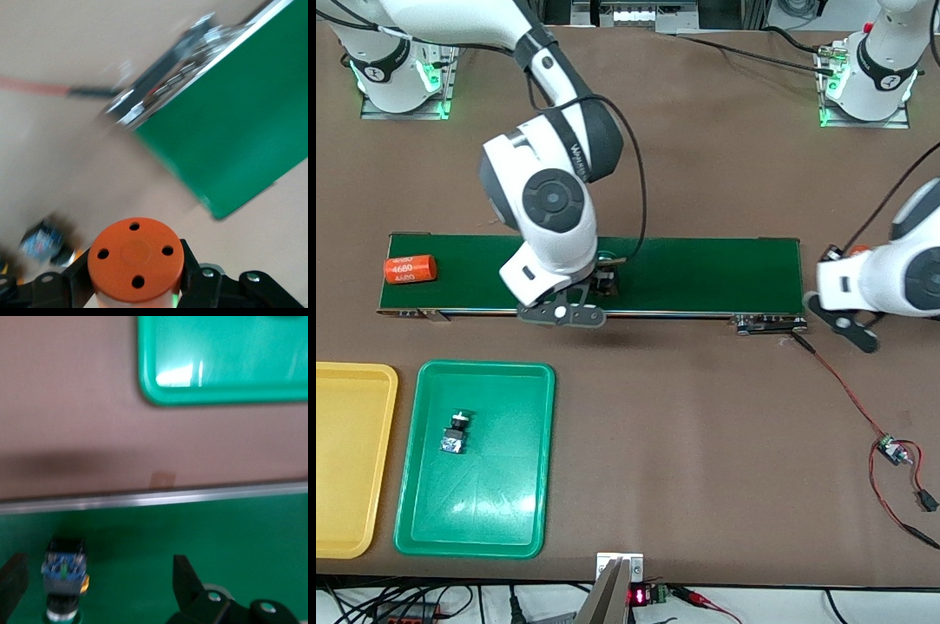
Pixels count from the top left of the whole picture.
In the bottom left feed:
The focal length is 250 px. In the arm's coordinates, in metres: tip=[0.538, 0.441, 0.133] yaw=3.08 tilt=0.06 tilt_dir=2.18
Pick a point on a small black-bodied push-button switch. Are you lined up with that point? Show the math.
Small black-bodied push-button switch: pixel (65, 573)
Going straight down, the gripper lands at: (103, 523)
Gap right in the picture ~ -0.035 m
Gap up in the picture ~ -0.040 m
Picture right, in the arm's axes = (cos(yaw), sin(yaw)) = (cos(3.08), sin(3.08)) = (-0.998, 0.062)
Picture up, in the arm's axes = (-sin(yaw), cos(yaw)) = (-0.062, -0.998)
Move = gap right * picture right + gap up * picture up = -0.035 * (-0.998, 0.062) + (-0.040) * (-0.062, -0.998) = (0.037, 0.038) m
New position = tip + move = (0.538, 0.441) + (0.037, 0.038) = (0.575, 0.479) m
Length of the move = sqrt(0.037**2 + 0.038**2) = 0.053 m
Lined up (within 0.02 m)? 0.053 >= 0.02, so no
